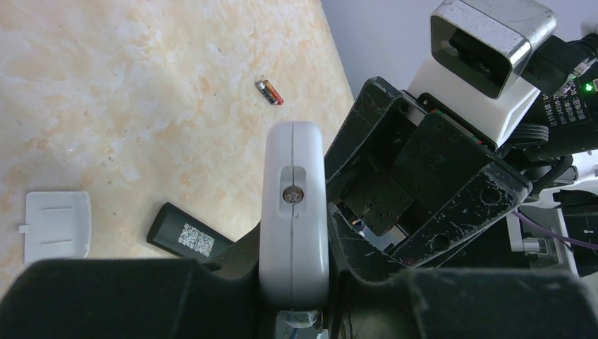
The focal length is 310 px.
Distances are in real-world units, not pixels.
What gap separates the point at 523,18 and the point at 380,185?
0.339 ft

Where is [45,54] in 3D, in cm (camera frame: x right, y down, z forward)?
(-19.0, -8.5, 22.1)

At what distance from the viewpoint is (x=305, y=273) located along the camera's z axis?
0.074 metres

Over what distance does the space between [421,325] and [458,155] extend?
5.38 inches

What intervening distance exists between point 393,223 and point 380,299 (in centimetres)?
13.7

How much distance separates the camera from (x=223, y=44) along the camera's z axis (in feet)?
1.253

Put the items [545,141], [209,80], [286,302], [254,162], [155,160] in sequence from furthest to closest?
[254,162] → [209,80] → [155,160] → [545,141] → [286,302]

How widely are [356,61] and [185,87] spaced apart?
1.727ft

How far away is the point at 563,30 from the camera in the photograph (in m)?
0.557

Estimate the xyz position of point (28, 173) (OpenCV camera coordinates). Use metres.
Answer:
(-0.187, 0.003, 0.205)

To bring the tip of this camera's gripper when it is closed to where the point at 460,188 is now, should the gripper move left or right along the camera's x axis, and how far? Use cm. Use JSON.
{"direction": "right", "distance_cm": 8.0}

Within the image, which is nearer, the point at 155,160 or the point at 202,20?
the point at 155,160

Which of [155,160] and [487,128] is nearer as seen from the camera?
[487,128]

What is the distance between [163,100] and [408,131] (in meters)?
0.241

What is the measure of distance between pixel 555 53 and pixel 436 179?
2.88 inches

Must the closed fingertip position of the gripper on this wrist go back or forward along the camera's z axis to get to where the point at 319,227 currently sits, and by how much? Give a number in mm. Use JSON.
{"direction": "back", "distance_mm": 70}

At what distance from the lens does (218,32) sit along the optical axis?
376 millimetres

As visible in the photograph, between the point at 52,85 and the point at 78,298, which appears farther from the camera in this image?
the point at 52,85

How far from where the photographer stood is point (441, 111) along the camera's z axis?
165mm

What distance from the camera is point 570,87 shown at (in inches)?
6.74

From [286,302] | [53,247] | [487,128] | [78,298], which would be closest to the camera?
[78,298]

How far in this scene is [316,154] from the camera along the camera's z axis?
0.087 meters

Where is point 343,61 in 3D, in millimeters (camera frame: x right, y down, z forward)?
(99, -270, 757)

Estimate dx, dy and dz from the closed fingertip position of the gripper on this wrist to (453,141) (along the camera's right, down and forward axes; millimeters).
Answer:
(76, -33, 4)

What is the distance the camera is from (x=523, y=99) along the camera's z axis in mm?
145

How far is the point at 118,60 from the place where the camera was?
26.6cm

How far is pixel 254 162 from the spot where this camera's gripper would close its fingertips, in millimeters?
266
